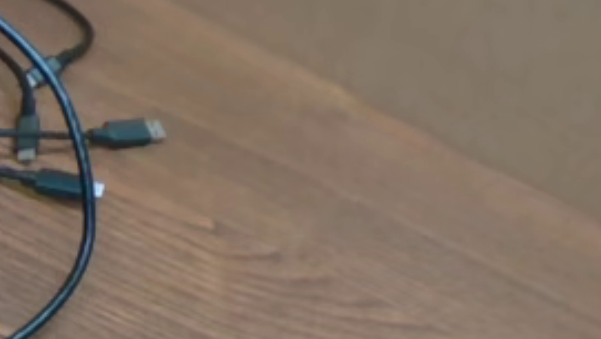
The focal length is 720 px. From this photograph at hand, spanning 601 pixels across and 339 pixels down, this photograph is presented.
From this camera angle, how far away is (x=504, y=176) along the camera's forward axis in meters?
0.61

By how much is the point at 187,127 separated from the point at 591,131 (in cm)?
33.1

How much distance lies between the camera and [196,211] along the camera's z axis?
407 mm

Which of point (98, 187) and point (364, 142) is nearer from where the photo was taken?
point (98, 187)

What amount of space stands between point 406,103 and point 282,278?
27.8 centimetres

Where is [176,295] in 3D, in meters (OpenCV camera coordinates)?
(-0.056, 0.059, 0.348)

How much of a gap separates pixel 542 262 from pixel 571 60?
0.17 meters

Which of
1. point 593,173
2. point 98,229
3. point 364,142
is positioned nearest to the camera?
point 98,229

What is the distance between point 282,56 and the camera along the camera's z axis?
2.063ft

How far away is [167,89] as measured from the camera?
506mm

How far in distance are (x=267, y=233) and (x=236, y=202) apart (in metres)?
0.03

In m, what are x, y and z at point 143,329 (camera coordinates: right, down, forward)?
(-0.066, 0.069, 0.324)

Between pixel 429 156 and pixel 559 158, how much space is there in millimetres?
120

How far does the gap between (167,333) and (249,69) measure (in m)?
0.30

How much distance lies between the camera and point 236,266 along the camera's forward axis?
0.38 metres

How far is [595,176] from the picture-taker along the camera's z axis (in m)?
0.60

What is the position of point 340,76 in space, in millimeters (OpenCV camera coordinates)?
(36, -79, 626)

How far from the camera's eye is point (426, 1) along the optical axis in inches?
22.80

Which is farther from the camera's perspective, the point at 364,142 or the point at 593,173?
the point at 593,173

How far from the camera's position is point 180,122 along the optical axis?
477 millimetres

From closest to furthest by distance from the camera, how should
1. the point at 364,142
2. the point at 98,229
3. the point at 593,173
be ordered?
1. the point at 98,229
2. the point at 364,142
3. the point at 593,173

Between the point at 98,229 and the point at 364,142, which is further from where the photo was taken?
the point at 364,142

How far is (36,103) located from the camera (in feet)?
1.42
